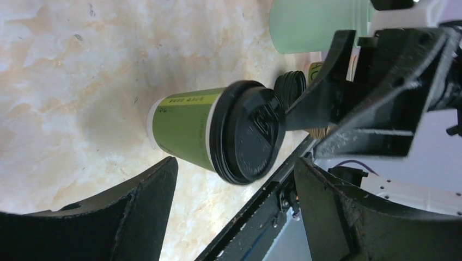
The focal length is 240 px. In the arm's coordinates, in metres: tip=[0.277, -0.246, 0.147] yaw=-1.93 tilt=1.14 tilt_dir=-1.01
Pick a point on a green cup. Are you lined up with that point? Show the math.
Green cup: pixel (217, 127)
Where the gripper would land if lowered vertically: (127, 145)
Offset right in the image: about 0.006 m
Offset up in the image: about 0.020 m
Image right, in the arm's axes = (cos(yaw), sin(yaw)) = (cos(-1.93), sin(-1.93)) = (-0.352, -0.936)
Image up, in the arm's axes = (-sin(yaw), cos(yaw)) = (0.936, -0.352)
Move = offset right * image right + offset up * image up = 0.006 * (-0.352, -0.936) + 0.020 * (0.936, -0.352) = (0.017, -0.013) m
Goal = tip + move = (0.277, -0.246) + (0.017, -0.013) = (0.294, -0.259) m
Length of the move = sqrt(0.017^2 + (-0.013)^2) = 0.021 m
Lined up (within 0.02 m)? 0.021 >= 0.02, so no
